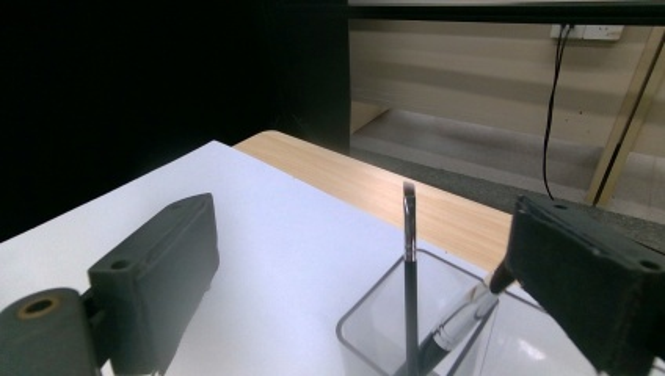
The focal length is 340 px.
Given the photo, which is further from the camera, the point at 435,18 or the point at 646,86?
the point at 646,86

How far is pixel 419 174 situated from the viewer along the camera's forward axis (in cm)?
157.9

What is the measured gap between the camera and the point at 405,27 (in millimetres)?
1338

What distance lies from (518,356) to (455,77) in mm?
1323

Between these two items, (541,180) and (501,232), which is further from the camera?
(541,180)

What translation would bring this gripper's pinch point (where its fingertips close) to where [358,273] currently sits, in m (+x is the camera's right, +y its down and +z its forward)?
(0.013, 0.065, 0.171)

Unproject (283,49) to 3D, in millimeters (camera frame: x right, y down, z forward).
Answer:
(-166, -467, 1152)

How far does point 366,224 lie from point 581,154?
4.781 ft

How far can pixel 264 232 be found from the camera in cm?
34.0

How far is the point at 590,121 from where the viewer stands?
1099 mm

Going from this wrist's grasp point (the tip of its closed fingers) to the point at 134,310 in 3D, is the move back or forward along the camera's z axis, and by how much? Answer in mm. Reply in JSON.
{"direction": "back", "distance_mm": 54}

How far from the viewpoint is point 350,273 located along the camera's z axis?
0.28 meters

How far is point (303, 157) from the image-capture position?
1.638 feet

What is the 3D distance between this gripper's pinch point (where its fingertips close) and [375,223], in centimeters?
22.2

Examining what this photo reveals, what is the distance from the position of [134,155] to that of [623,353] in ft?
3.02

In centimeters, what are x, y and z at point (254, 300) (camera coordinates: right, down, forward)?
(-6.2, 9.1, 27.5)

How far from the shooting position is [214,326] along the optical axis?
0.853ft

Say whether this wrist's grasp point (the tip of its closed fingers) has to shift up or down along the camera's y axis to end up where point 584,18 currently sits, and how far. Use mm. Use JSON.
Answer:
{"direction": "up", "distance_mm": 347}

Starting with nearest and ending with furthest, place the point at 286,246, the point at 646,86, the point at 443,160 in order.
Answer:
the point at 286,246 → the point at 646,86 → the point at 443,160

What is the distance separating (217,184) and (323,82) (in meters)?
0.90

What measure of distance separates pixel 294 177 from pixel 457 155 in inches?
54.85

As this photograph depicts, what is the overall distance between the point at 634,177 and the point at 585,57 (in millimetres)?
575

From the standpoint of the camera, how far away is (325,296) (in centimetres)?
26.8

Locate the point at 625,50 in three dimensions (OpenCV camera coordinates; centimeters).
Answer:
(82.4, -38.4, 95.3)

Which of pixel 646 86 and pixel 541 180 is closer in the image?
pixel 646 86

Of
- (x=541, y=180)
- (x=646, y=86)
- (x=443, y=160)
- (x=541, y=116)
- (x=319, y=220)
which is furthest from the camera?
(x=443, y=160)

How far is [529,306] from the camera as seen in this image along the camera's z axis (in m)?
0.14
